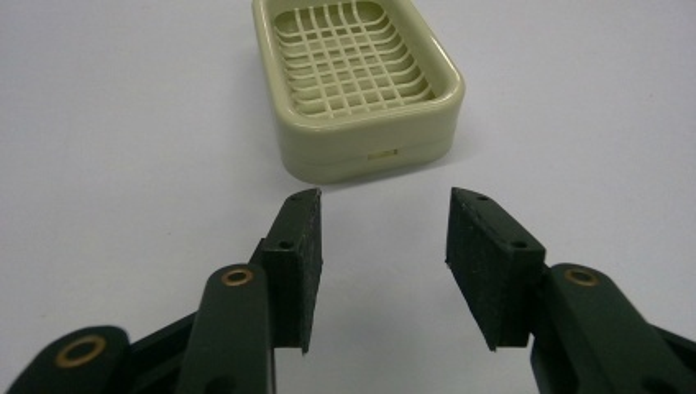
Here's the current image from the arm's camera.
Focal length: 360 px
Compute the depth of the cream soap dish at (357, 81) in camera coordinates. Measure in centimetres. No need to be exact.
Around 18 cm.

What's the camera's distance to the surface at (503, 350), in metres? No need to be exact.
Around 0.13 m.

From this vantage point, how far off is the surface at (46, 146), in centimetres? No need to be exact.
Around 18 cm.

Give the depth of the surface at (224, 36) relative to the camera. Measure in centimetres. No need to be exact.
Around 23 cm.

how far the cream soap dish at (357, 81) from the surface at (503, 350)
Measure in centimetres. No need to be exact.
Around 14 cm.

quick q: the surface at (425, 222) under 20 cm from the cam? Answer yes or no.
Yes.

